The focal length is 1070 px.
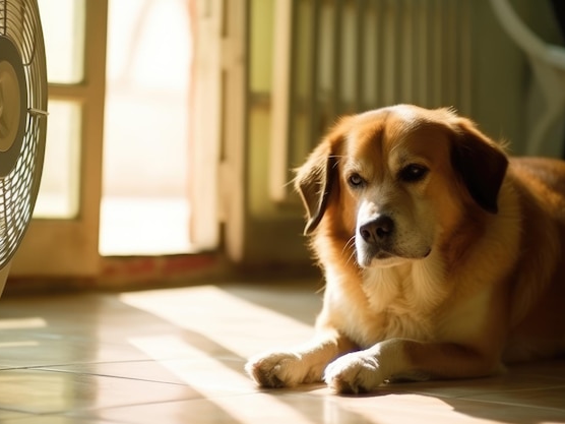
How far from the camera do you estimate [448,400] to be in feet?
6.29

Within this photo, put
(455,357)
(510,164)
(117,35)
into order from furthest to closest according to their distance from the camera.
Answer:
1. (117,35)
2. (510,164)
3. (455,357)

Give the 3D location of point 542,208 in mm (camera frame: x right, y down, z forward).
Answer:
(610, -7, 2519)

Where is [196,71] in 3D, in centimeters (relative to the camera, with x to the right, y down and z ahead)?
(-36, -59, 453)

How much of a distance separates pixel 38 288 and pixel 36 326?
900 millimetres

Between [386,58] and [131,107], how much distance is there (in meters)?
3.53

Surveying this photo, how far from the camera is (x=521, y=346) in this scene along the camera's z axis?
250 centimetres

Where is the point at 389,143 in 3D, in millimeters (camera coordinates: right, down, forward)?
(226, -144, 2261)

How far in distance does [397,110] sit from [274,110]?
2164 millimetres

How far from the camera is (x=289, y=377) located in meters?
2.05

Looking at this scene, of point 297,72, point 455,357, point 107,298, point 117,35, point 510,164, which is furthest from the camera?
point 117,35

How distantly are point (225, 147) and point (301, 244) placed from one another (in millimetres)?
563

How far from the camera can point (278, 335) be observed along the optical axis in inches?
112

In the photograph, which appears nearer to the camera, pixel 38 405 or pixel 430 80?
pixel 38 405

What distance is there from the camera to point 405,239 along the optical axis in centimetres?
218

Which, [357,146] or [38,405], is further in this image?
[357,146]

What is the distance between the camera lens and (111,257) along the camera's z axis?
399 cm

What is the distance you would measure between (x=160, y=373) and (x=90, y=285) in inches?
69.6

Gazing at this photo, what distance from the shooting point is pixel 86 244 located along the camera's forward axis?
148 inches

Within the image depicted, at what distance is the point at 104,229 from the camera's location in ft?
19.8

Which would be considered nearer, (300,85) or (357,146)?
(357,146)

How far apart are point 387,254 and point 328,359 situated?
0.25 m

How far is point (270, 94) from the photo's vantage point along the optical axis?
4.55 metres
